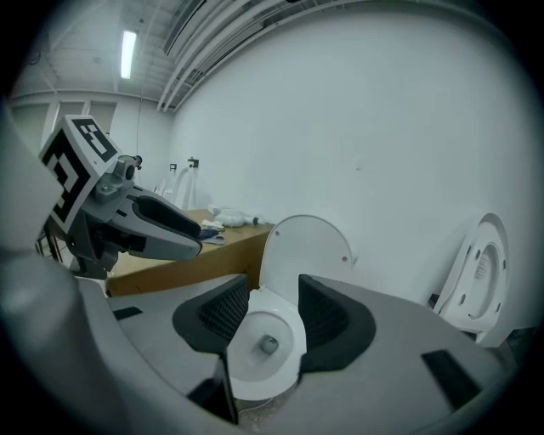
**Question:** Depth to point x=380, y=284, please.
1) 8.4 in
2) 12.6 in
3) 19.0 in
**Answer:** 3) 19.0 in

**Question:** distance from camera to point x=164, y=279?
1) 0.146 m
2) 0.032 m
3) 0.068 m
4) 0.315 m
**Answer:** 4) 0.315 m

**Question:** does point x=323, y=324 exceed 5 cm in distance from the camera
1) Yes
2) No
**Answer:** 1) Yes

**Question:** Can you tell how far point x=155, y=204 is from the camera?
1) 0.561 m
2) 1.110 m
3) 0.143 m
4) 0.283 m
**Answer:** 3) 0.143 m

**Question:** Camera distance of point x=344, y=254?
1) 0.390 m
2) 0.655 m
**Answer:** 1) 0.390 m

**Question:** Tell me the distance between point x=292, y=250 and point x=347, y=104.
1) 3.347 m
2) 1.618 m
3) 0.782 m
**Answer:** 3) 0.782 m

